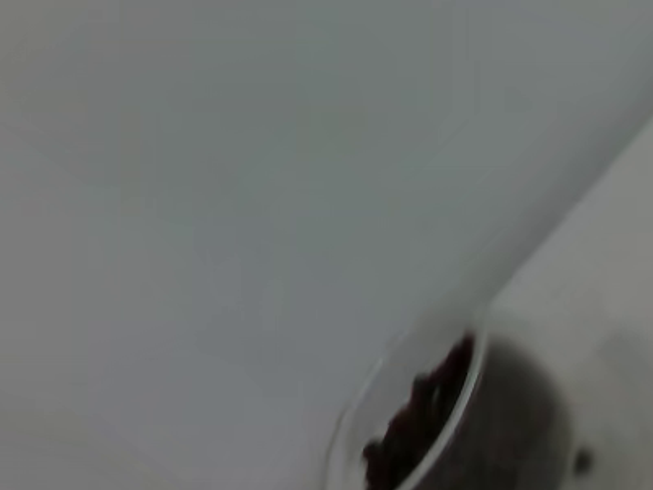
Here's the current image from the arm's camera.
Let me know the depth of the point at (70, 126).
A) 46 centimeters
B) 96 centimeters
A)

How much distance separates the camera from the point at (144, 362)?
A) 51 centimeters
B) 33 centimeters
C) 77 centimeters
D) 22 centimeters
A)

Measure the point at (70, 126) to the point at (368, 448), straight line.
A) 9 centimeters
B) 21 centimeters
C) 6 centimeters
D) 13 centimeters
B)

